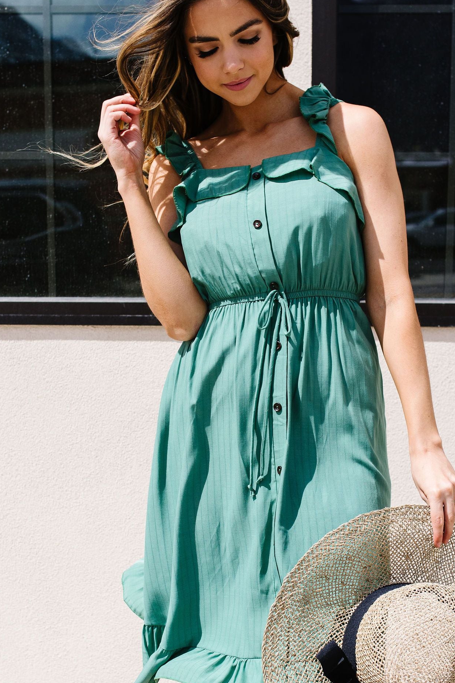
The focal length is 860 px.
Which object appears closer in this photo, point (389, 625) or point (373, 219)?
point (389, 625)

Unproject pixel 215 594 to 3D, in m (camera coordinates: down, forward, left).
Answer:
(0.52, 1.74, 0.02)

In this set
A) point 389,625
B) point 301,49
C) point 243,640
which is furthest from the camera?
point 301,49

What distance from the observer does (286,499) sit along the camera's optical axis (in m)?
1.66

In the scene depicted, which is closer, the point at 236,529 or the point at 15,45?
the point at 236,529

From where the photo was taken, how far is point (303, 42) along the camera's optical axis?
8.01 feet

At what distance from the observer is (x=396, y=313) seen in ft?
5.56

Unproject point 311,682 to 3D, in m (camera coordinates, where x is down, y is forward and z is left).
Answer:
(0.61, 1.51, -0.15)

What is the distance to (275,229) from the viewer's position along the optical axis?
5.52 ft

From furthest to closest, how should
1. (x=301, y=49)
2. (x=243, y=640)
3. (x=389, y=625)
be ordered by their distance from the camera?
(x=301, y=49), (x=243, y=640), (x=389, y=625)

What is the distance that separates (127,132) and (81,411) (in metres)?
0.96

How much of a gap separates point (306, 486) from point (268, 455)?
95 millimetres

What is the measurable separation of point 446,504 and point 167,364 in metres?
1.16

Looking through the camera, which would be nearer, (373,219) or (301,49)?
(373,219)

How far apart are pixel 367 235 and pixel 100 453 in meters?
1.15

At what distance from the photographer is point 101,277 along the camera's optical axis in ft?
8.47

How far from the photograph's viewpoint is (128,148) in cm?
183

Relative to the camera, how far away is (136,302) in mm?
2494

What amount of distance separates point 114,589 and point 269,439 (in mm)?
1093

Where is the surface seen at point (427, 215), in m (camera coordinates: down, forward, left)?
(-0.37, 2.53, -0.59)

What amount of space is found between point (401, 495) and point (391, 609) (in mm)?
1054

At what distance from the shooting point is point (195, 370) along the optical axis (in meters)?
1.78

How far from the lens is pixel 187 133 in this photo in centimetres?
196
